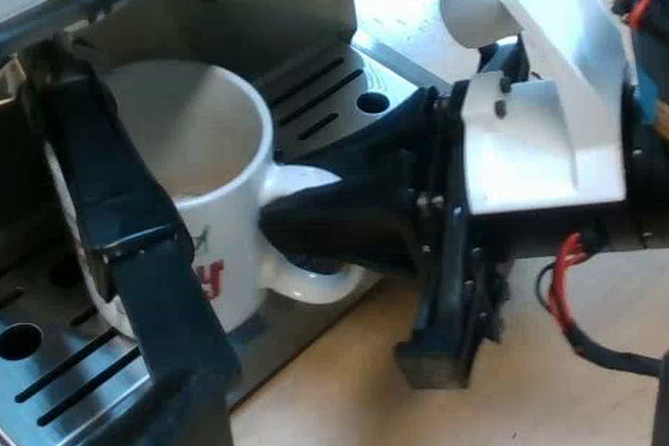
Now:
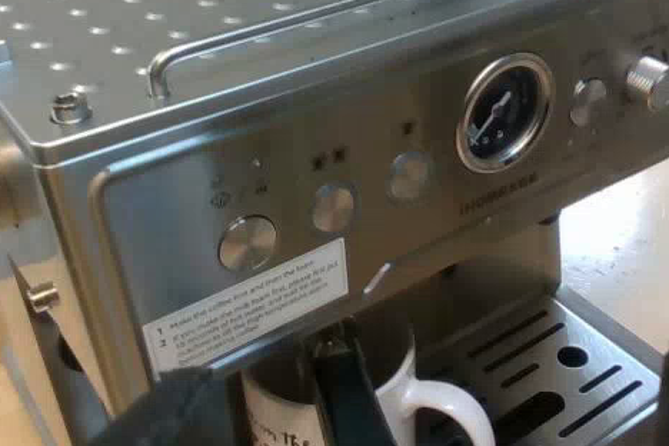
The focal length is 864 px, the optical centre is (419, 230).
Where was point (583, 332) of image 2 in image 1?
[383, 76]
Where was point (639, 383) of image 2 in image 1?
hidden
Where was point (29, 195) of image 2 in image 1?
out of view
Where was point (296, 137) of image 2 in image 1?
out of view
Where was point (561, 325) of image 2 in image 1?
[359, 71]
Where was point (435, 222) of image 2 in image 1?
out of view
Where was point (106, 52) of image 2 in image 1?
out of view
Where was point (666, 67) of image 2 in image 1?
out of view
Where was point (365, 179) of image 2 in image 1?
out of view
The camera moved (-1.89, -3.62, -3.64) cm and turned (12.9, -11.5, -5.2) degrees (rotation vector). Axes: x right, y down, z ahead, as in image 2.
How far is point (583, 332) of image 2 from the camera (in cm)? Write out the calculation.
Match in image 1: (383, 76)
Lens distortion: small
Without the rotation = (383, 76) rotated by (-12.9, 11.5, 5.2) degrees = (563, 277)
Parallax in y = 277 - 332 = -55 px
Pixels from centre = 277 - 230 = 47 px
Depth = (focal length * move down - pixels from centre * move ahead) / parallax = (864 * (-3.62) - 47 * (-3.64)) / (-55) = (-3127.68 - (-171.08)) / (-55) = -2956.6 / (-55) = 53.8 cm
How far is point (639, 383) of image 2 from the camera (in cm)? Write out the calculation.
Match in image 1: hidden, so can't triangulate
Depth: about 50.8 cm
